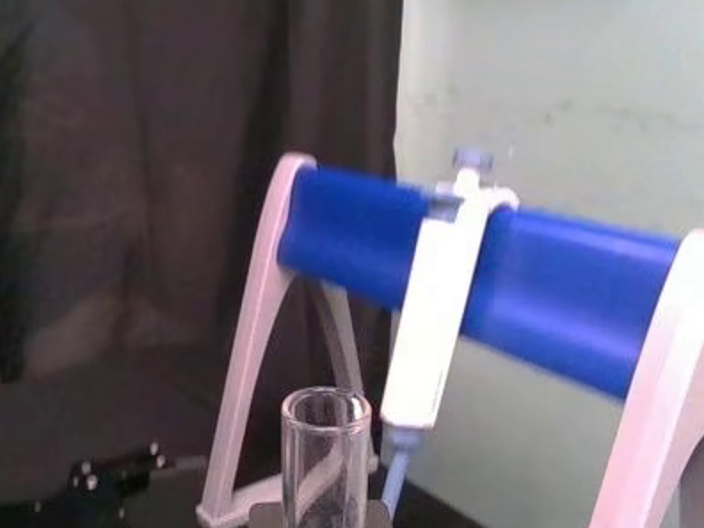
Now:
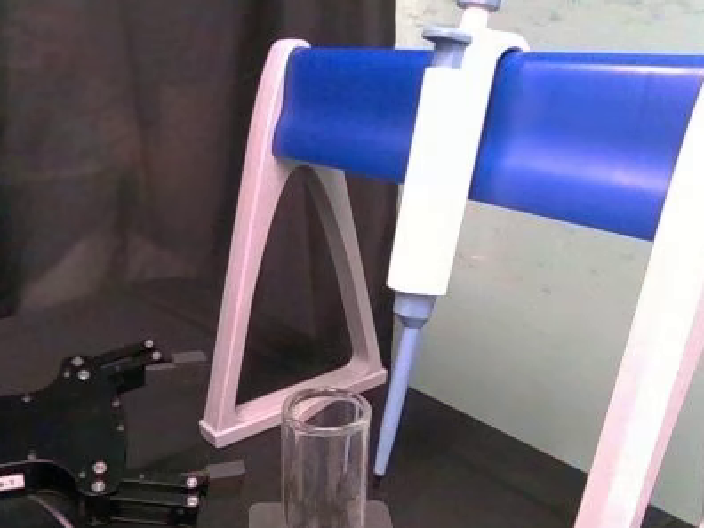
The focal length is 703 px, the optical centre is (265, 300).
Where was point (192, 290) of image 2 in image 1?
[193, 360]
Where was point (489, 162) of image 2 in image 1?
[479, 305]
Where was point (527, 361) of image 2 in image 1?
[516, 440]
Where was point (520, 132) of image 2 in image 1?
[508, 283]
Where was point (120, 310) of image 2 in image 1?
[122, 379]
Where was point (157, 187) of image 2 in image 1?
[163, 258]
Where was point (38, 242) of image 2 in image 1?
[45, 310]
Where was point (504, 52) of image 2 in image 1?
[494, 209]
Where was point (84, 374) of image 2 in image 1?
[92, 480]
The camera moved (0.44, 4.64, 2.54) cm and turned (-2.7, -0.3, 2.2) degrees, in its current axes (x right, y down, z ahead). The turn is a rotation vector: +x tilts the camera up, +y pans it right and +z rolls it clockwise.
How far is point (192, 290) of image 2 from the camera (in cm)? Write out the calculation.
In image 1: (193, 360)
Lens distortion: small
Corrected for the turn = (193, 360) rotated by (2.7, 0.3, -2.2) degrees = (199, 329)
Parallax in y = 329 - 290 = 39 px
Pixels from centre = 329 - 300 = 29 px
Depth = (focal length * move down - pixels from centre * move ahead) / parallax = (703 * 4.64 - 29 * 2.54) / 39 = (3261.92 - 73.66) / 39 = 3188.26 / 39 = 81.8 cm
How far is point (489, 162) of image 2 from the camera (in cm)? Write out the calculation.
In image 1: (479, 305)
Lens distortion: small
Corrected for the turn = (479, 305) rotated by (2.7, 0.3, -2.2) degrees = (483, 264)
Parallax in y = 264 - 162 = 102 px
Pixels from centre = 264 - 300 = -36 px
Depth = (focal length * move down - pixels from centre * move ahead) / parallax = (703 * 4.64 - (-36) * 2.54) / 102 = (3261.92 - (-91.44)) / 102 = 3353.36 / 102 = 32.9 cm
